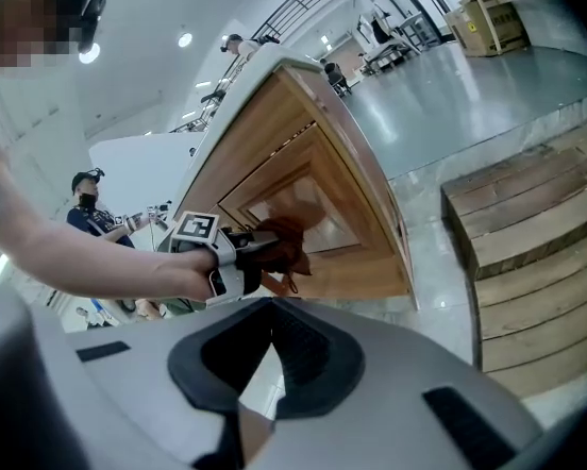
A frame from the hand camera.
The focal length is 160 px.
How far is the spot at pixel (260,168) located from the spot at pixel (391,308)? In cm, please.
66.5 centimetres
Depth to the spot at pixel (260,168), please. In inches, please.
9.0 inches
